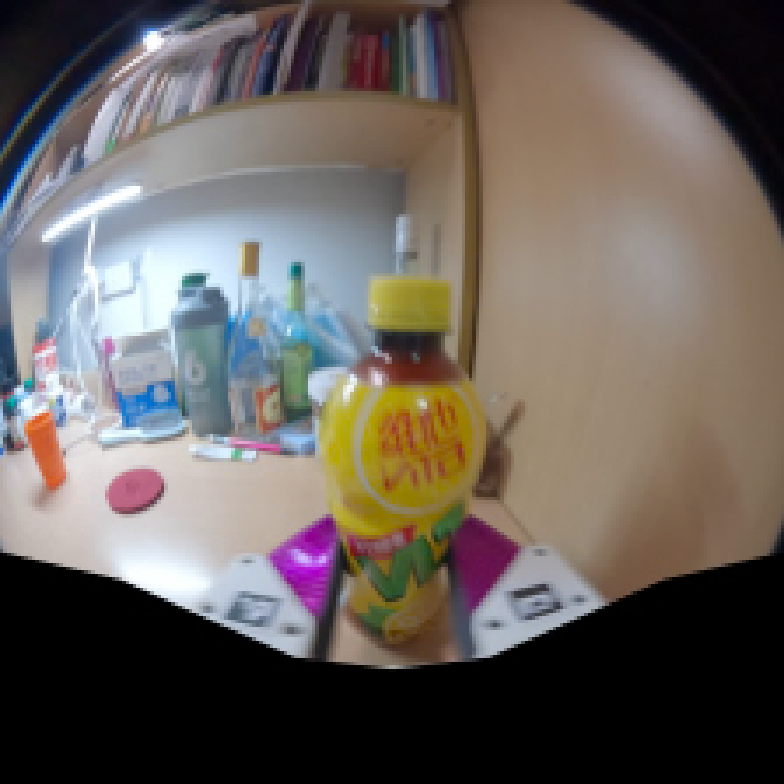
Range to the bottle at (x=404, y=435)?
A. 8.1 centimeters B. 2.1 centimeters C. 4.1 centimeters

A

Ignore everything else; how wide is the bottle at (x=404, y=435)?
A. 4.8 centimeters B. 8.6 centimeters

A

